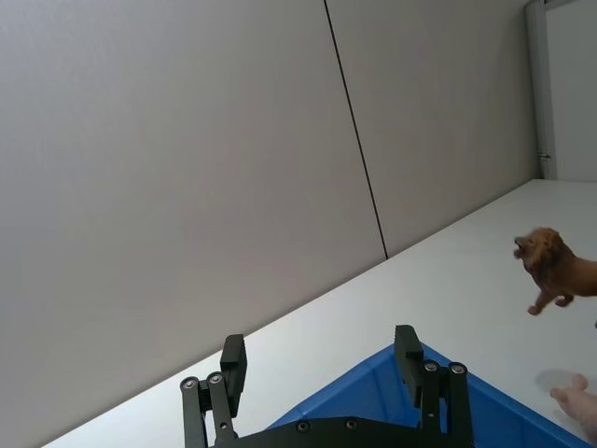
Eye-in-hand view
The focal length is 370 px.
Prompt: Report the depth value at point (407, 264).
A. 36.8 cm B. 21.8 cm C. 62.3 cm
Response: C

Prompt: Report the depth value at point (88, 72).
A. 41.6 cm B. 21.6 cm C. 11.3 cm D. 79.9 cm
Response: A

Prompt: How far does the camera sit from point (51, 58)?
A. 77.6 cm B. 39.9 cm
Response: B

